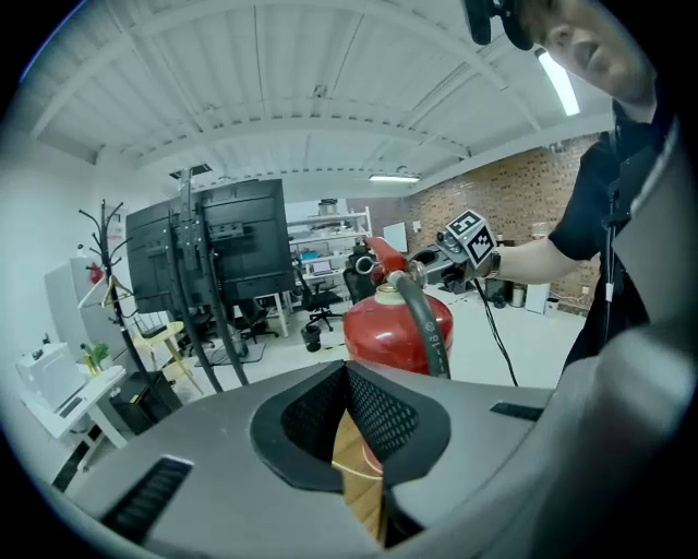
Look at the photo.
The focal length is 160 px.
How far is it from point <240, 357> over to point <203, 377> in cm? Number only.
125

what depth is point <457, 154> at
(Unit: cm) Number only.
235

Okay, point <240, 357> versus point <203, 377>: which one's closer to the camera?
point <240, 357>

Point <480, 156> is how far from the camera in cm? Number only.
219

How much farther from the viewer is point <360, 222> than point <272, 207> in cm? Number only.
284

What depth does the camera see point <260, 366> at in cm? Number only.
164

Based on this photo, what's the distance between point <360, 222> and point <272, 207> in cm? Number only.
307

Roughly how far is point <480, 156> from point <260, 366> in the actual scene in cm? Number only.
489

